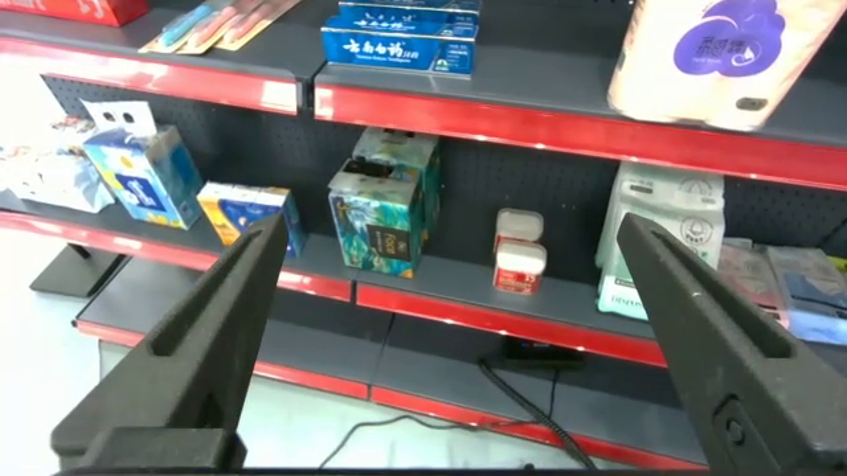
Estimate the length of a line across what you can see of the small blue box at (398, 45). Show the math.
Actual size ≈ 17.5 cm
Edges: (324, 40), (473, 50)
Size in the image = √((473 - 324)² + (50 - 40)²) = 149 px
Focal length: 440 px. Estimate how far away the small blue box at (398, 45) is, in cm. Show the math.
Depth = focal length · actual size / size in the image = 440 · 17.5 / 149 = 51.7 cm
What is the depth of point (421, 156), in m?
0.730
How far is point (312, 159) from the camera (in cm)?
93.2
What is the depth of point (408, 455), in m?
1.023
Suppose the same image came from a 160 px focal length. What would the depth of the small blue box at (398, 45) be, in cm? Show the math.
Depth = focal length · actual size / size in the image = 160 · 17.5 / 149 = 18.8 cm
